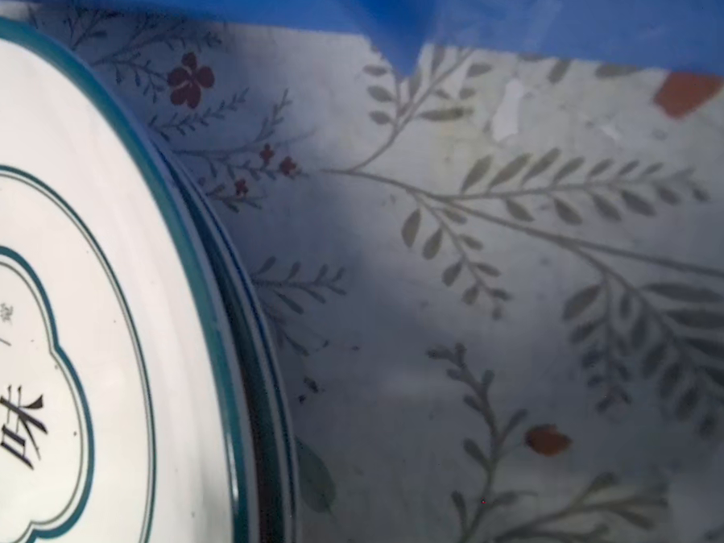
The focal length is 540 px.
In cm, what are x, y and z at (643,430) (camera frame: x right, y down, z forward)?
(4.4, 2.5, 11.0)

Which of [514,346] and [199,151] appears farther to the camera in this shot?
[199,151]

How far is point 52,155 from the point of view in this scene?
112 millimetres

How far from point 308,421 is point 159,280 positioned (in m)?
0.048

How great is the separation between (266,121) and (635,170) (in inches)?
2.85

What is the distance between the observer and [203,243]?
0.098 metres

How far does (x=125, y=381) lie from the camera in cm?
11.6

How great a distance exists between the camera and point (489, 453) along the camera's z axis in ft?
0.382

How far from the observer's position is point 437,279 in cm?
11.9

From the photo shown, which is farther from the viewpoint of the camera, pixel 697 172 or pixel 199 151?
pixel 199 151

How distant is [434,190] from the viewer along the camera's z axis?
0.393 feet

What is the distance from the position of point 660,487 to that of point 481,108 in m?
0.069

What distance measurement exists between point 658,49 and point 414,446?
77mm

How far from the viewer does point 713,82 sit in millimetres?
107

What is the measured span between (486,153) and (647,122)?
2.4cm

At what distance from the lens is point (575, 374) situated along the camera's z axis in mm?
112

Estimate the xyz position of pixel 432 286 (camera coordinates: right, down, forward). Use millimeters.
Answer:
(12, 3, 120)

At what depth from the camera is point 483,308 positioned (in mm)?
117

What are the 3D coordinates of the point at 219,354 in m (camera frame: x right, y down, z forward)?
(-0.026, 0.014, 0.094)

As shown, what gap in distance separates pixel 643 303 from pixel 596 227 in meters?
0.014

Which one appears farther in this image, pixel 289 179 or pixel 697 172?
pixel 289 179
